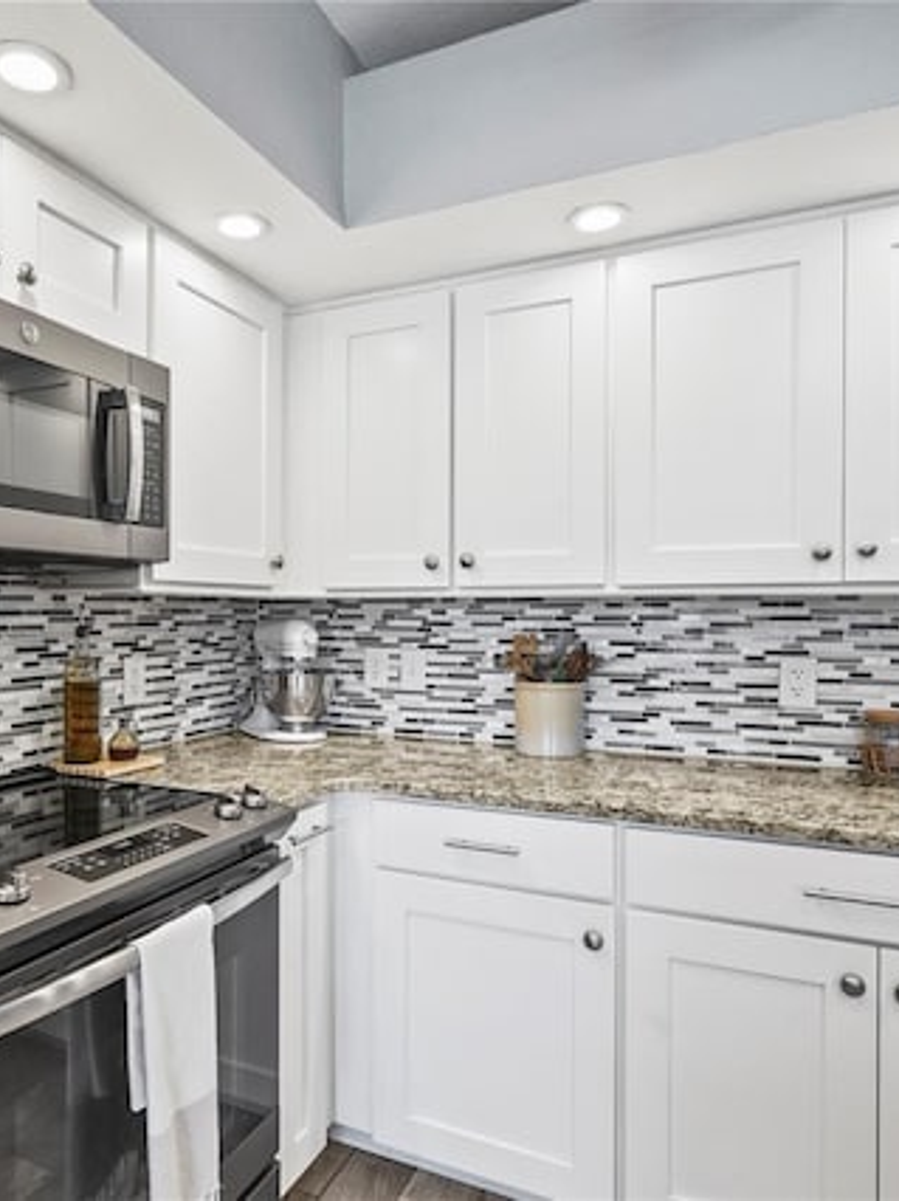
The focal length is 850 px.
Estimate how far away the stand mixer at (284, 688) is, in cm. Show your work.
Edge pixels: (284, 617), (284, 743)
Real size ≈ 35.9 cm
Apparent size = 743 - 617 = 126 px
Distance = focal length · real size / apparent size = 850 · 35.9 / 126 = 242.2 cm
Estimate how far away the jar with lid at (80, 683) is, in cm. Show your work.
Edge pixels: (83, 618), (83, 765)
Real size ≈ 33.7 cm
Apparent size = 765 - 618 = 147 px
Distance = focal length · real size / apparent size = 850 · 33.7 / 147 = 194.9 cm
